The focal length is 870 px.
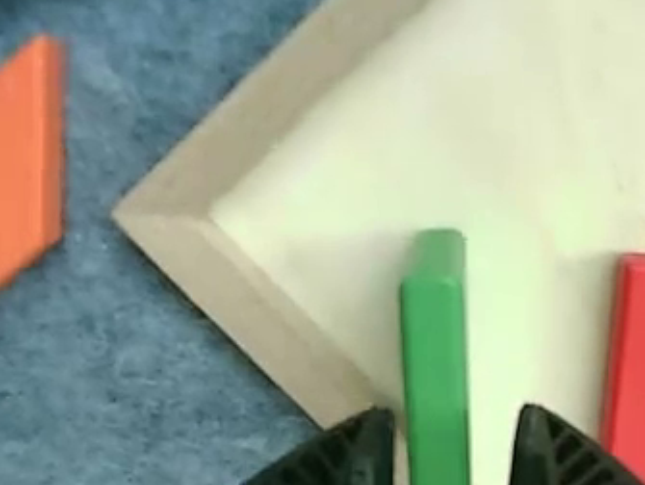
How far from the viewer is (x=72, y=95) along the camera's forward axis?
15.5cm

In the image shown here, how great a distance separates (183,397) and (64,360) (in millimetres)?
22

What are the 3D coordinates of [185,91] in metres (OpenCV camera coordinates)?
(-0.022, -0.025, 0.152)

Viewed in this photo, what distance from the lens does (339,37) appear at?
0.138m

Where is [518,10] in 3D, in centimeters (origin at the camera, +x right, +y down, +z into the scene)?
(3.1, -3.7, 13.8)

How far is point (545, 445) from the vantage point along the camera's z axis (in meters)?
0.109

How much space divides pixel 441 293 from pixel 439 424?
0.068 ft

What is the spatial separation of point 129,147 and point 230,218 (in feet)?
0.067

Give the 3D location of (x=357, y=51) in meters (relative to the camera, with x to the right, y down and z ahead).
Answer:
(0.006, -0.030, 0.139)

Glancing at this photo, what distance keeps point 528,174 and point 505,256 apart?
0.049ft

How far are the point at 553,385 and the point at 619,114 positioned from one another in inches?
1.93

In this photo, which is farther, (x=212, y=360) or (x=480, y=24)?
(x=212, y=360)

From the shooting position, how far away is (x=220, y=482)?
0.545 ft

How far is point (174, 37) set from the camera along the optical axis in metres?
0.150

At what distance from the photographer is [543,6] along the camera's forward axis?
138 millimetres

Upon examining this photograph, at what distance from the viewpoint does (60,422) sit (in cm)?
16.8

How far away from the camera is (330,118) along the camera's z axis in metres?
0.147

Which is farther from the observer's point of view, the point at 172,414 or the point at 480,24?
the point at 172,414

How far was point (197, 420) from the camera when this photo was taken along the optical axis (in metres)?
0.164

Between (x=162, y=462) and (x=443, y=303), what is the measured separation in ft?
0.241
